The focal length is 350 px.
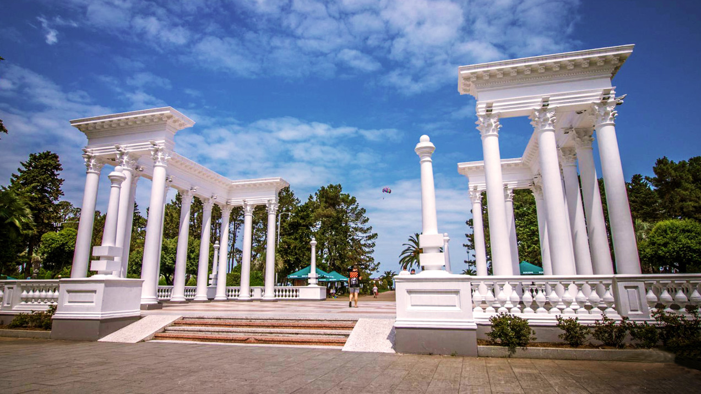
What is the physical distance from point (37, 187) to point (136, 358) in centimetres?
4304

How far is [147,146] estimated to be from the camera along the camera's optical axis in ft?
56.1

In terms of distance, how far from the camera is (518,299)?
8.55 meters

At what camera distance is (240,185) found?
2600 centimetres

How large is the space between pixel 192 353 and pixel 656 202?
4880 centimetres

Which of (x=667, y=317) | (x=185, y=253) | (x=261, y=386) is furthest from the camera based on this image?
(x=185, y=253)

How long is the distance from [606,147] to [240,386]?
12933 mm

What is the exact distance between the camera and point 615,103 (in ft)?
40.1

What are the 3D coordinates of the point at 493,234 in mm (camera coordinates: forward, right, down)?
(12117, 4888, 1288)

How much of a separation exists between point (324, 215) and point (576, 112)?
38845mm

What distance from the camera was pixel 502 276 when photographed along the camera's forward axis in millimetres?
8859

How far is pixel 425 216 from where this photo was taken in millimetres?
8977

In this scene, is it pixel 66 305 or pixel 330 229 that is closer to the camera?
pixel 66 305

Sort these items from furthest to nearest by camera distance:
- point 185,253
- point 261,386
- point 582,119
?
1. point 185,253
2. point 582,119
3. point 261,386

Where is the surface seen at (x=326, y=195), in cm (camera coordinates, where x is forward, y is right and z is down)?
(5331, -356, -29)

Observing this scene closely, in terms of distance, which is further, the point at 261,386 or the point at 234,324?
the point at 234,324

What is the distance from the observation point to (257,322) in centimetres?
1076

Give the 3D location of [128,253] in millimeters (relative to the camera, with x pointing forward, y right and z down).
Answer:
(18703, -11723, 3003)

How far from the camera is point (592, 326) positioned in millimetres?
7988

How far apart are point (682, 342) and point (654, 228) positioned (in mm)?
26039

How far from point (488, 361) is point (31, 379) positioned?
25.6 ft

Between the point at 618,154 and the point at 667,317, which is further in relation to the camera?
the point at 618,154

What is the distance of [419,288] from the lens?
27.2ft
